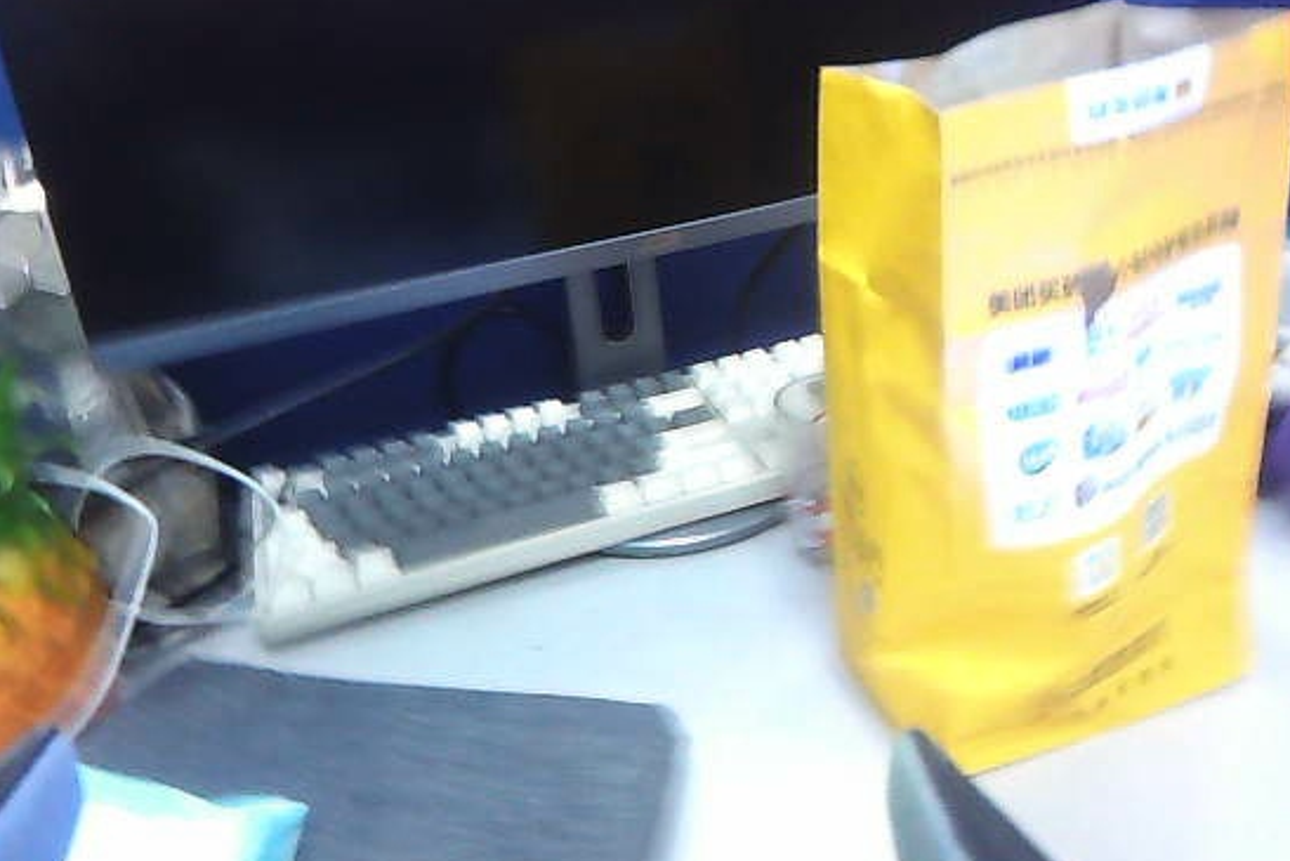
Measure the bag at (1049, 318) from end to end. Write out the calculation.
Physical size ≈ 29.8 cm
Endpoints: (1031, 755), (1062, 15)
Size in the image = sqrt((1062 - 1031)^2 + (755 - 15)^2) = 741 px
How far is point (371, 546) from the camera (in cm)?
62.8
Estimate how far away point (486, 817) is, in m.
0.418
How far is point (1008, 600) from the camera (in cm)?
40.6
